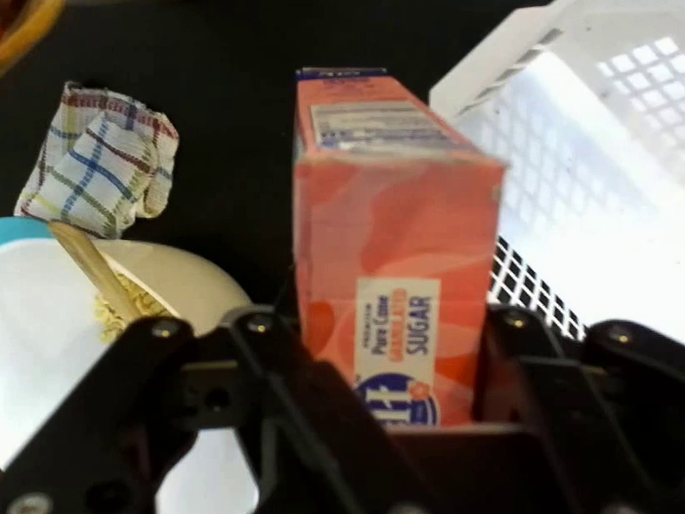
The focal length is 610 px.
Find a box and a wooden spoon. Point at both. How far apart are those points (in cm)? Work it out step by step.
Box: at (395, 182), depth ≈ 12.1 cm
Wooden spoon: at (47, 0), depth ≈ 29.5 cm
Gap in the image plane ≈ 16.7 cm
Depth gap = 29.5 − 12.1 = 17.4 cm
Total distance = √(gap in the image plane² + depth gap²) = √(16.7² + 17.4²) = 24.1 cm
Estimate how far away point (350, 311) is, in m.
0.132
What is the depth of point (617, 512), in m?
0.070
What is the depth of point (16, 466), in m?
0.087
